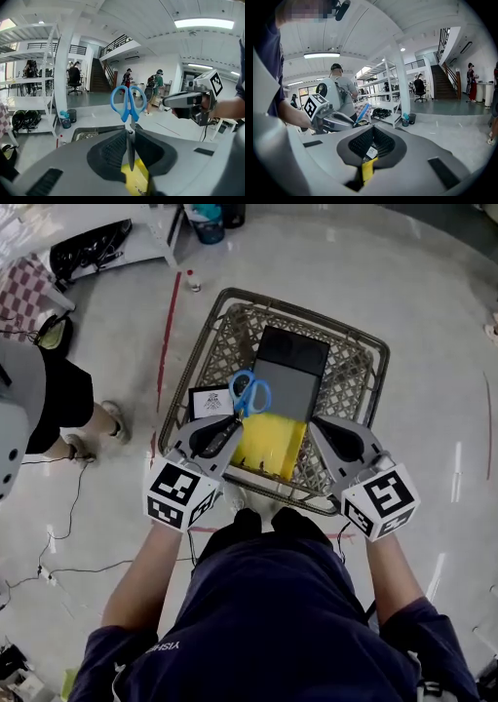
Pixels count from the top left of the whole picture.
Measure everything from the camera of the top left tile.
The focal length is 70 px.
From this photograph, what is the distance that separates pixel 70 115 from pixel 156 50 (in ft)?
12.844

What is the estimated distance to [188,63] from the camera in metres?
2.047

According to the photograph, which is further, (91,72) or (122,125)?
(91,72)

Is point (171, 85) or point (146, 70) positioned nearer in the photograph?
point (171, 85)

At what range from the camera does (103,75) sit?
15.692ft

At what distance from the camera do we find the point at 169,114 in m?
2.451

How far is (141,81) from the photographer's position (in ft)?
12.355

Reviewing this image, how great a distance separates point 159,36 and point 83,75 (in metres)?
4.038

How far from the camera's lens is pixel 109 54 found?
4361 mm

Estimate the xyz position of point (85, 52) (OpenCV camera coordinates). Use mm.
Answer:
(-3622, -4264, 5472)

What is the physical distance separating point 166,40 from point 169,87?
190.7 cm

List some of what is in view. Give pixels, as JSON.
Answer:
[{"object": "scissors", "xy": [129, 114]}]

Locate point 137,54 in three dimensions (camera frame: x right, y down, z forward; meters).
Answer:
(0.856, -2.638, 3.571)

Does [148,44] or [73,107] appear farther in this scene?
[148,44]

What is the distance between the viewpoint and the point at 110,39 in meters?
5.343

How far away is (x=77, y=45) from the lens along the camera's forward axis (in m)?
4.816

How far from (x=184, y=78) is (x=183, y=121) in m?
3.779

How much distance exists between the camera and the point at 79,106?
1679 millimetres
